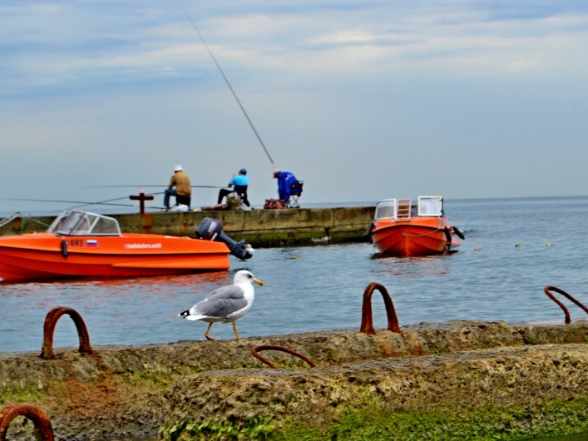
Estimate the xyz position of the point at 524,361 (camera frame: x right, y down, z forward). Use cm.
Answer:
(163, 100, 797)

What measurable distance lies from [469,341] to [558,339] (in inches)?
43.2

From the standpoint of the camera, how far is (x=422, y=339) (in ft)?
30.3

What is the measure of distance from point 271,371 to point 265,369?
10cm

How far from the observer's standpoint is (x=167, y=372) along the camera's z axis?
29.6 ft

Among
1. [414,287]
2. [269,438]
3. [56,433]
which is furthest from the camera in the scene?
[414,287]

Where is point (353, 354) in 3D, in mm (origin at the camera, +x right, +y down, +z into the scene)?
(476, 1061, 8998)

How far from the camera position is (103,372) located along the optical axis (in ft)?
28.8

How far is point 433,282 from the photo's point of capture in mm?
30515

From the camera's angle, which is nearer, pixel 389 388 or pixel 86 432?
pixel 389 388

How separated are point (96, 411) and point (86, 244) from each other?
71.4 ft

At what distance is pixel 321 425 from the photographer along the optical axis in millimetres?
6790

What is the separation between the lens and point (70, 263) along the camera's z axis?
1187 inches

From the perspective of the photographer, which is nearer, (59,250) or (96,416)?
(96,416)

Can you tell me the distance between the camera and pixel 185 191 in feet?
135

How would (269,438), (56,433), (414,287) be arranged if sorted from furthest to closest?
(414,287) > (56,433) > (269,438)

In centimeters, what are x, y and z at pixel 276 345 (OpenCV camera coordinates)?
(-14, 97, 881)

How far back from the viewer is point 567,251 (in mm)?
47987

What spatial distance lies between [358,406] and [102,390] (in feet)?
8.37

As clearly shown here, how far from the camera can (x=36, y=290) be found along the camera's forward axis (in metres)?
29.1

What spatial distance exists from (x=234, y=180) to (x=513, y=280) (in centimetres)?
1750

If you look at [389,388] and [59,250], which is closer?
[389,388]

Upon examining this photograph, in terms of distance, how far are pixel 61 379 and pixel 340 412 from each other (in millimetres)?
2645
